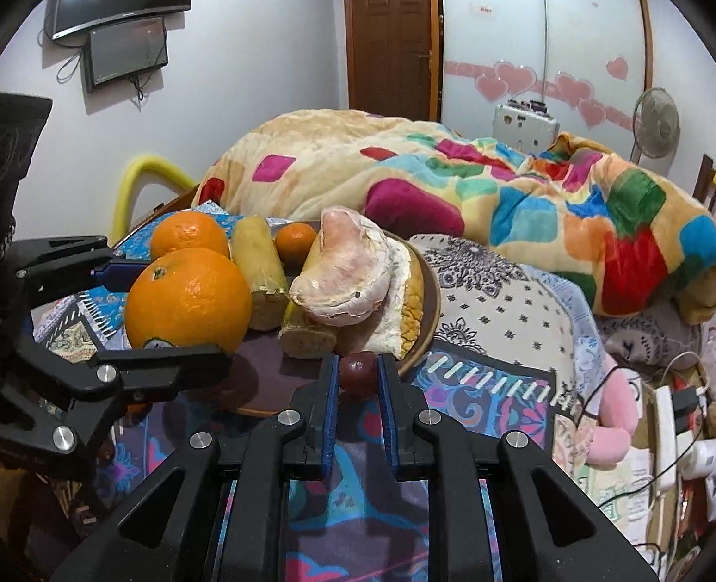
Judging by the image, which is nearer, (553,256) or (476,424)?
(476,424)

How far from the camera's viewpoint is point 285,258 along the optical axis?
22.3cm

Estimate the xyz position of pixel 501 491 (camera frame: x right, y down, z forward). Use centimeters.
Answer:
(3.8, 5.2, 5.4)

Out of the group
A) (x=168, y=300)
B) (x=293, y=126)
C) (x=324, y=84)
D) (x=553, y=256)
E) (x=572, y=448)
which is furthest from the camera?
(x=324, y=84)

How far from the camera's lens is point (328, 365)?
10.7 centimetres

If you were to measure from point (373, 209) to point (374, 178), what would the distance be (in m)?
0.06

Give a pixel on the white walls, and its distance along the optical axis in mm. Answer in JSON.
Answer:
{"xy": [269, 80], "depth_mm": 1480}

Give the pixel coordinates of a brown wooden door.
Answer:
[392, 47]

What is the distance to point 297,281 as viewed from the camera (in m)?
0.14

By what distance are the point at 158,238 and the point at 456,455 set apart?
19.4cm

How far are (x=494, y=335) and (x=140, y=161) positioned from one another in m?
1.43

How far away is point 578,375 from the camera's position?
261 millimetres

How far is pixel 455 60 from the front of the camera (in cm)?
133.1

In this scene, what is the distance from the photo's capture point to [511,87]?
4.206 ft

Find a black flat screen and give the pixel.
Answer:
(117,5)

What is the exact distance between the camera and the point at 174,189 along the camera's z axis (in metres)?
1.17

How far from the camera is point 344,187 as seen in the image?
0.45m

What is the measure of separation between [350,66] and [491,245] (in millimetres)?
2608

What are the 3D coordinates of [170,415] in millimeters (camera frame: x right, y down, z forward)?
(-112, 74, 133)

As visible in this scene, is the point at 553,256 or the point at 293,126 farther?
the point at 293,126
